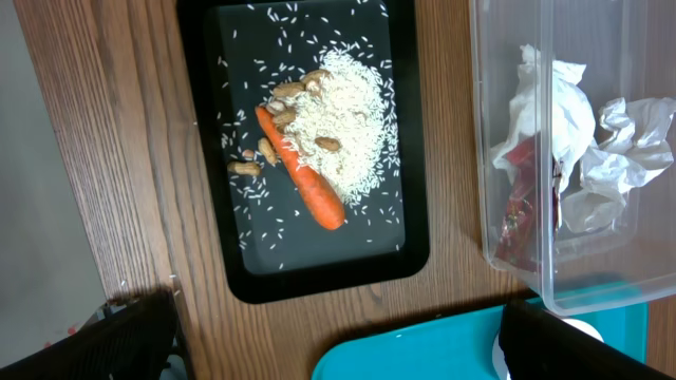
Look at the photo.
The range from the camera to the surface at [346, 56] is 311mm.
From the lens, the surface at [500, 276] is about 388mm away.
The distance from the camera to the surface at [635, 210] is 374mm.
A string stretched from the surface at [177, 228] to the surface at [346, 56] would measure 221mm.
